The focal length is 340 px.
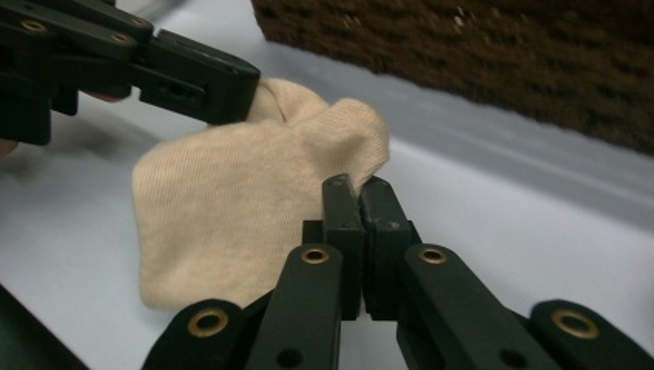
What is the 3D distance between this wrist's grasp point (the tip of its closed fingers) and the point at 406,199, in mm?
34

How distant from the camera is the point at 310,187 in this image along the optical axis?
9.6 cm

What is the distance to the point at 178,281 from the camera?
0.300 feet

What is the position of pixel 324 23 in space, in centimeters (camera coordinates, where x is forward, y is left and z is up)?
(18.1, 0.0, 8.8)

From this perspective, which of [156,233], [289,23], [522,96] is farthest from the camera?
[289,23]

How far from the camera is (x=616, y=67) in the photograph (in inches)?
4.92

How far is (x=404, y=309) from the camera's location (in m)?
0.071

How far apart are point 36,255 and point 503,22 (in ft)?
0.690

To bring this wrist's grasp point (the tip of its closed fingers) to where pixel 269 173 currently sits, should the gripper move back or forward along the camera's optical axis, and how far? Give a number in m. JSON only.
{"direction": "back", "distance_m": 0.018}

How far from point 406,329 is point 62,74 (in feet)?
0.407

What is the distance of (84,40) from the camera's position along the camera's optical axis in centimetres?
10.7

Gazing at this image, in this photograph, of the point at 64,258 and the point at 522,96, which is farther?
the point at 522,96

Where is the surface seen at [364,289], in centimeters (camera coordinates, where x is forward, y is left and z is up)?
(8.0, -0.9, -2.5)

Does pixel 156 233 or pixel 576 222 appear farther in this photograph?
pixel 576 222

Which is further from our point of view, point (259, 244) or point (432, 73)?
point (432, 73)

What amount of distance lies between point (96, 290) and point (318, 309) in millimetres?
108

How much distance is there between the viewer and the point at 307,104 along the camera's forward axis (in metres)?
0.123

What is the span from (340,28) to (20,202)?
6.80 inches

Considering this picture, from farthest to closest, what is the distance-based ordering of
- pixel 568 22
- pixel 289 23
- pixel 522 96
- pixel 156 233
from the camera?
1. pixel 289 23
2. pixel 522 96
3. pixel 568 22
4. pixel 156 233

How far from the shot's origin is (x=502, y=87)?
15.3 cm

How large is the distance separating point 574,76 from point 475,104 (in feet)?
0.135

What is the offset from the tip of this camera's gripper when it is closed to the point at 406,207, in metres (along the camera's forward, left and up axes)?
(0.022, -0.024, 0.000)

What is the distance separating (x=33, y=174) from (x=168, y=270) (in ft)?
0.392

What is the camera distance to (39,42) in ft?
0.334

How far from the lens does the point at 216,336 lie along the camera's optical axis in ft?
0.170

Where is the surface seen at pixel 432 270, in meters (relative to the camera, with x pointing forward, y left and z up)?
(0.064, -0.021, -0.016)

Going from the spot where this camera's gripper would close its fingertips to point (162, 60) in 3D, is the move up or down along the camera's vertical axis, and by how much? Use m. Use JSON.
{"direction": "up", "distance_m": 0.055}
